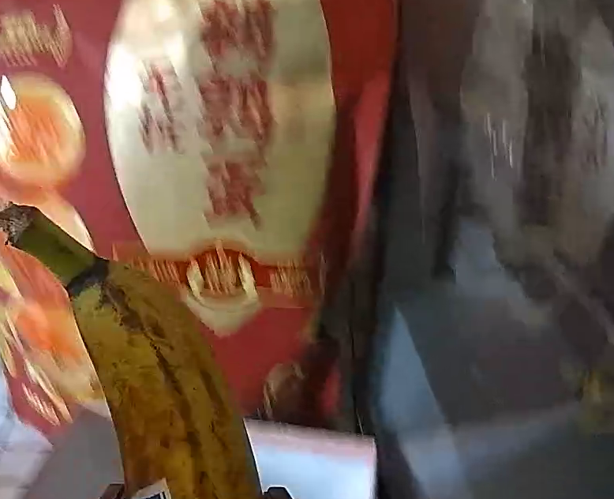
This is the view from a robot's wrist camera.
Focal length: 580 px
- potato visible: nope
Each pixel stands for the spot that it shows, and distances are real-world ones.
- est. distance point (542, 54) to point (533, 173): 0.04 m
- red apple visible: nope
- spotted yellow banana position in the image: (172, 426)
